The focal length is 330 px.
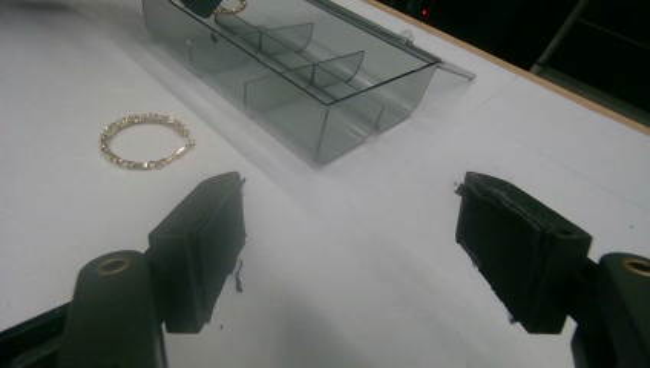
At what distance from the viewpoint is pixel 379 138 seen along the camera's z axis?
0.229m

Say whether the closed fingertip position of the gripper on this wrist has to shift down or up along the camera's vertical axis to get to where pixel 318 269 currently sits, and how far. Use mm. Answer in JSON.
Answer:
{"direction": "down", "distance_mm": 31}

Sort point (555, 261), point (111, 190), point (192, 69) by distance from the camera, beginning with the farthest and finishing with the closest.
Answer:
point (192, 69)
point (111, 190)
point (555, 261)

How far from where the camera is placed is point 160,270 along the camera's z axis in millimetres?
67

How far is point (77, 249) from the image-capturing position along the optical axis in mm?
131

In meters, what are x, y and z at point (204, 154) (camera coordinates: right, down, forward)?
(-0.066, -0.016, 0.184)

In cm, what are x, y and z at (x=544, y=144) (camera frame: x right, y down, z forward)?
(18.2, -3.2, 27.3)

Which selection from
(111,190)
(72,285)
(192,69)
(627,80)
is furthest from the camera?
(627,80)

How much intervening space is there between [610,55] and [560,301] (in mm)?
1669

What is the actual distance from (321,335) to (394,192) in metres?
0.095

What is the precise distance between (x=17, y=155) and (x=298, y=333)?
156 mm

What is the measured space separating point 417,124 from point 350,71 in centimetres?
7.1

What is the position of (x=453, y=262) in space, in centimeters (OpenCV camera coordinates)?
(6.4, 3.9, 16.5)

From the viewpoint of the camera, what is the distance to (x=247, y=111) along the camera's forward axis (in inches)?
8.49

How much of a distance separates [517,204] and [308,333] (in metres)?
0.088

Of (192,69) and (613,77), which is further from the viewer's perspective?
(613,77)

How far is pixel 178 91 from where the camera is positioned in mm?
221

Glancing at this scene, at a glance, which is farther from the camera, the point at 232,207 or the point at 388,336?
the point at 388,336

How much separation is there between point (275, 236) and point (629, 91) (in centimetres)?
169.0

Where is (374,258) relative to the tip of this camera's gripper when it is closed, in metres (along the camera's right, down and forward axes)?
(0.015, 0.029, 0.045)

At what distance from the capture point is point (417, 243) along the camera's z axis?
0.557 ft

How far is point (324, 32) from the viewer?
0.293 metres

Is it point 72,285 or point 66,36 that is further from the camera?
point 66,36

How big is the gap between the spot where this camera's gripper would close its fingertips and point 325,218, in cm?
5.8

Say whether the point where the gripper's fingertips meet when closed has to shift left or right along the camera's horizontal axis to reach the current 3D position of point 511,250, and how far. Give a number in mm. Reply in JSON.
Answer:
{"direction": "right", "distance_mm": 33}

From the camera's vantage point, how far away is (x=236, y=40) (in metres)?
0.271

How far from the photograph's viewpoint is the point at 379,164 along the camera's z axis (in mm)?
209
